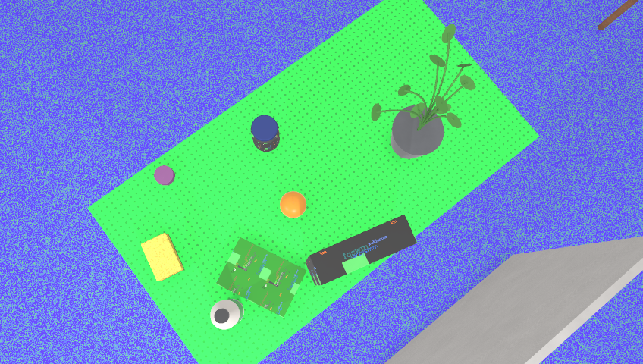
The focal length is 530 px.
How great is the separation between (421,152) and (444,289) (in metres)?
0.96

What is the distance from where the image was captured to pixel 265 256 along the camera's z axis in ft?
4.17

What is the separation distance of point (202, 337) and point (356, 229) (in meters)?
0.45

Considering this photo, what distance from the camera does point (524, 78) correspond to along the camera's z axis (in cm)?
223.8

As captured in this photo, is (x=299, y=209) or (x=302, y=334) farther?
(x=302, y=334)

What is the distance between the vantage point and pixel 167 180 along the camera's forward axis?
1298 mm

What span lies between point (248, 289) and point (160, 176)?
0.35 metres

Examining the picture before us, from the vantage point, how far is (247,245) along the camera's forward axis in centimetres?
127.2

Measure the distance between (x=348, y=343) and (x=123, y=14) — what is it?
161.0 centimetres

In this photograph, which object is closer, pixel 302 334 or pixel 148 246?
pixel 148 246

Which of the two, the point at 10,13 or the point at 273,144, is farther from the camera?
the point at 10,13

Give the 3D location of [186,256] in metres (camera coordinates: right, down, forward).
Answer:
(-0.327, 0.182, 1.285)

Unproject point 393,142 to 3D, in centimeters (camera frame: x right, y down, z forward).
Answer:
(17.7, -9.6, 130.6)

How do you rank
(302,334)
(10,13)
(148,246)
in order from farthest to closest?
(10,13) > (302,334) > (148,246)

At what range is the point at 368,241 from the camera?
101.9 centimetres

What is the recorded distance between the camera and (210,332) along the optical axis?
1.25 metres

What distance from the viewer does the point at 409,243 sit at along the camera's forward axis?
1.02m

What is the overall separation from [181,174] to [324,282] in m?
0.53

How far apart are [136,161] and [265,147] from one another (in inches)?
38.54

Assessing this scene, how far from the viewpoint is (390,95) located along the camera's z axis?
1.40 m

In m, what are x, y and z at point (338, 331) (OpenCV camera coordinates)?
(0.064, 0.565, 1.996)

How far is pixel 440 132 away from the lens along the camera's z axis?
1.26m

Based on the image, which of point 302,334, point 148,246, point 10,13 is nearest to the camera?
point 148,246
